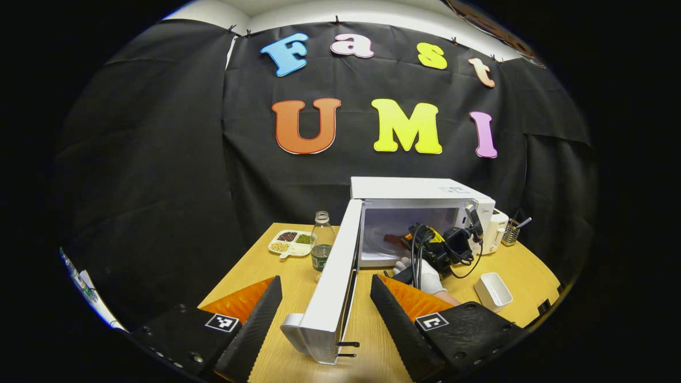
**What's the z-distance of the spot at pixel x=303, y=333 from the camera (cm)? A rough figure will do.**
10 cm

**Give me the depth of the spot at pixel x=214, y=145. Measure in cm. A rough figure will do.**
65 cm

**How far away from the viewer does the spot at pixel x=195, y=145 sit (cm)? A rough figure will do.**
57 cm

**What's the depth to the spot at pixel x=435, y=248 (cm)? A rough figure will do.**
32 cm

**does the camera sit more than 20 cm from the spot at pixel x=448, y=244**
yep

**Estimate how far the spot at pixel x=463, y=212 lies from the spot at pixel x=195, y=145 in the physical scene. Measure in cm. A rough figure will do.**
98 cm

